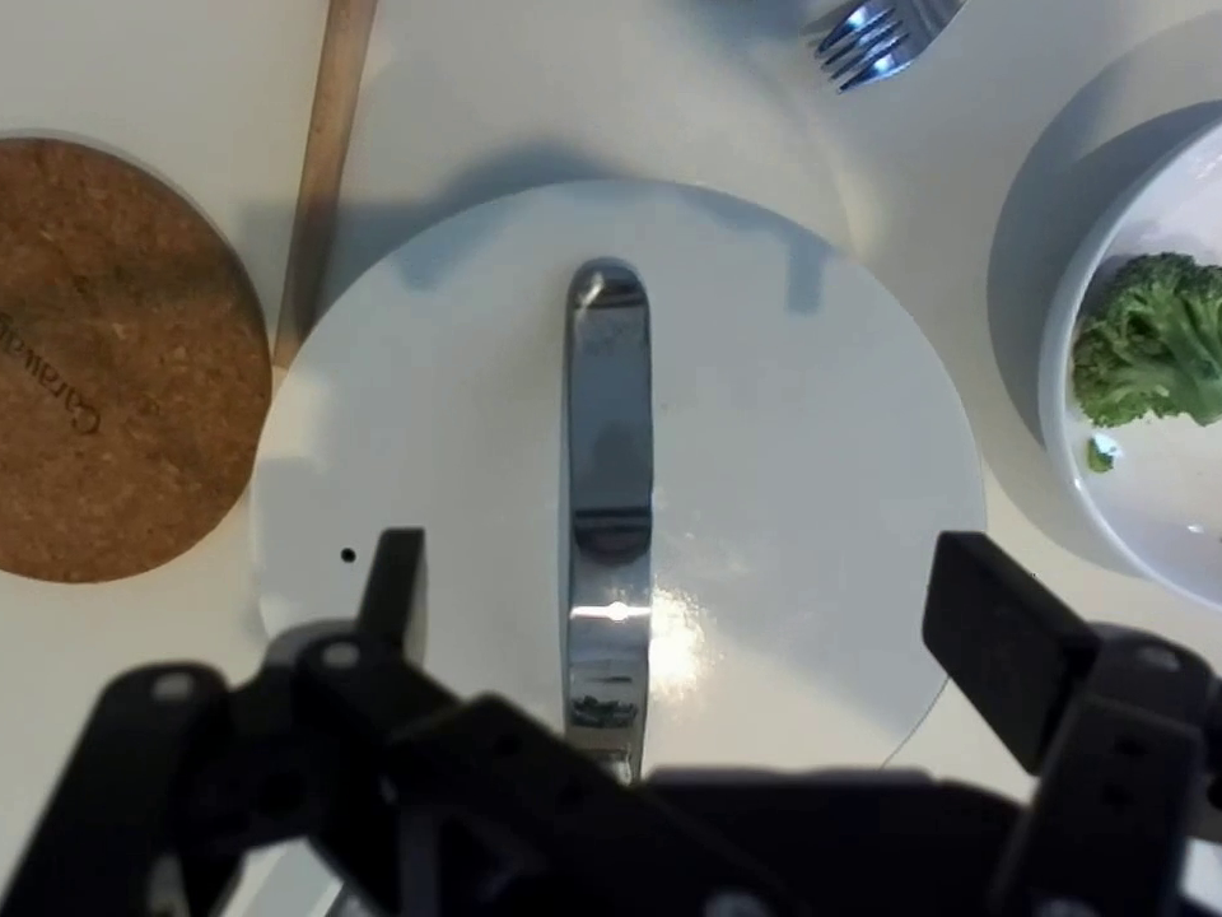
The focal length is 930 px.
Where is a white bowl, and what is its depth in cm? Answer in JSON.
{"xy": [1197, 504], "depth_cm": 35.3}
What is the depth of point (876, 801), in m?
0.093
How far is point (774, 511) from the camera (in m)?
0.258
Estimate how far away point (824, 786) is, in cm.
9.5
